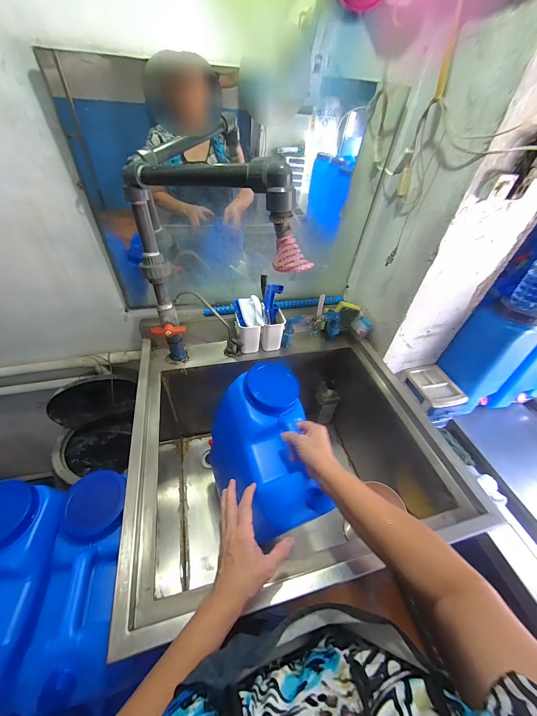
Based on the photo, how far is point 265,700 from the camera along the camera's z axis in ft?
0.70

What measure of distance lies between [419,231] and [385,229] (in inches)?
5.57

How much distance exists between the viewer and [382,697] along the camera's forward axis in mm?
210

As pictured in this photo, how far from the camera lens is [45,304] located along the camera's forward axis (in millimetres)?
796

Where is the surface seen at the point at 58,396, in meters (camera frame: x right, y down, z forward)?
(-0.634, 0.117, 0.814)

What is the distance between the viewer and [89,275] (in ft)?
2.48

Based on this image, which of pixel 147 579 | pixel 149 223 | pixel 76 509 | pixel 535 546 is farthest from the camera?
pixel 535 546

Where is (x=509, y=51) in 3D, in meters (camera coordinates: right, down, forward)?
(0.397, -0.504, 0.443)

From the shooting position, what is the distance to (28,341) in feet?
2.81

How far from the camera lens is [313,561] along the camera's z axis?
485 mm

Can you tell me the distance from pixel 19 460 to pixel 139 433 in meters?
1.17

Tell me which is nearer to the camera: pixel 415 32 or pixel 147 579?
pixel 147 579

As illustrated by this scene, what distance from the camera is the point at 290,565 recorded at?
483 millimetres

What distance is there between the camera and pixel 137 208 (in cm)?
59.0

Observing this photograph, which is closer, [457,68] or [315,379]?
[457,68]

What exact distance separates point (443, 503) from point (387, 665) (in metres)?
0.48

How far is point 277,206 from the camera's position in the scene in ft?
1.37

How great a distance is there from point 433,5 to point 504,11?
166 mm

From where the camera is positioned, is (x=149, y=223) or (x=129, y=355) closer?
(x=149, y=223)

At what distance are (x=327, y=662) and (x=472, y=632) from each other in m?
0.16

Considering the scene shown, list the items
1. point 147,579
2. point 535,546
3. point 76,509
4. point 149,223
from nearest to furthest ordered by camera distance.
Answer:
point 147,579 < point 76,509 < point 149,223 < point 535,546

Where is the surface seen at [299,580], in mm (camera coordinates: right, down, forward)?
(53, 384, 465)

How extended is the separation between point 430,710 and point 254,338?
2.390ft
